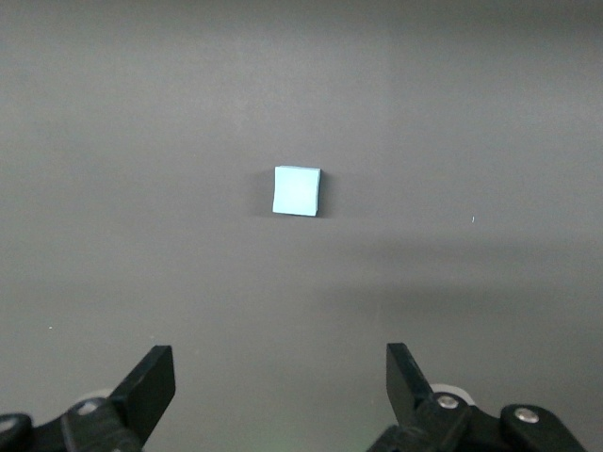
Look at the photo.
- depth of the small light sky-blue matte cube
[centimetres] Round it.
= 49
